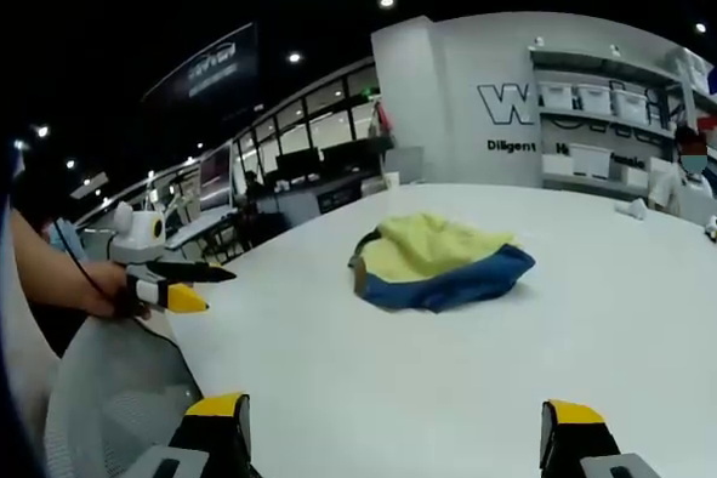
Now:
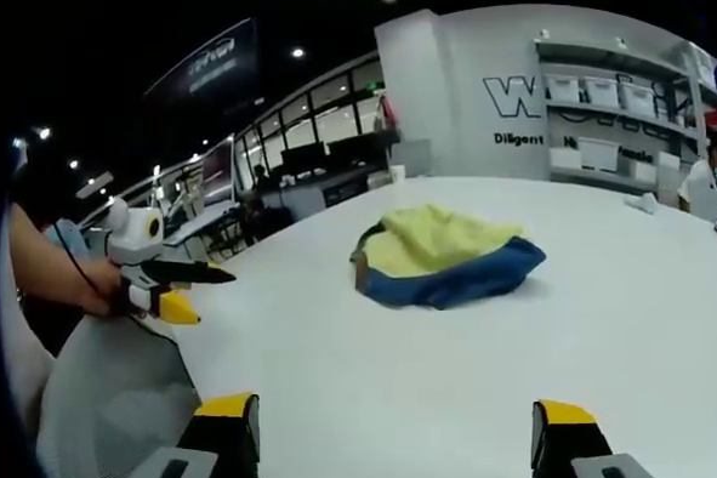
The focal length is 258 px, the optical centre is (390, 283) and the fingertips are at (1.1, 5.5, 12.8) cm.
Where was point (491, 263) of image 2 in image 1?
[484, 269]
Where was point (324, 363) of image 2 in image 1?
[325, 362]
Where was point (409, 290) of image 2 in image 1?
[405, 294]
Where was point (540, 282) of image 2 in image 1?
[530, 286]
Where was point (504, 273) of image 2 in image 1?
[495, 278]
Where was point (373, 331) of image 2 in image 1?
[371, 333]
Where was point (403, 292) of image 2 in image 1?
[400, 296]
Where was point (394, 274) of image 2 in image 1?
[391, 279]
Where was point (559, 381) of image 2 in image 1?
[556, 382]
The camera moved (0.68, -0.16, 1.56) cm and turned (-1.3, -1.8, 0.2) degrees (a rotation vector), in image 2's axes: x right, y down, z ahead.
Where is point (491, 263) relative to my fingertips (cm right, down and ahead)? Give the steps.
Same point in image 1: (484, 269)
Lens distortion: small
With the camera's turn undone = (484, 269) rotated by (1.3, 1.8, -0.2) degrees = (493, 263)
Disparity in x = 493 - 491 = 2 px, too small to triangulate
Depth by eye ≈ 28.5 cm
Right of the camera ≈ 11.9 cm
Down from the camera ≈ -2.3 cm
From the fingertips = (right, down, depth) - fingertips = (11.9, -2.3, 28.5) - (1.1, 5.5, 12.8) = (10.8, -7.8, 15.7) cm
Between the fingers? no
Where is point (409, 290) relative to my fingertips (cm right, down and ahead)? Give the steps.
Same point in image 1: (405, 294)
Lens distortion: small
With the camera's turn undone = (405, 294) rotated by (1.3, 1.8, -0.2) degrees = (413, 288)
Disparity in x = 413 - 409 = 4 px, too small to triangulate
Depth by eye ≈ 31.3 cm
Right of the camera = (x - centre x) * depth / focal length = (409 - 390) * 31.3 / 258 = 2.3 cm
Down from the camera = (y - centre y) * depth / focal length = (290 - 283) * 31.3 / 258 = 0.8 cm
From the fingertips = (right, down, depth) - fingertips = (2.3, 0.8, 31.3) - (1.1, 5.5, 12.8) = (1.2, -4.7, 18.5) cm
Between the fingers? no
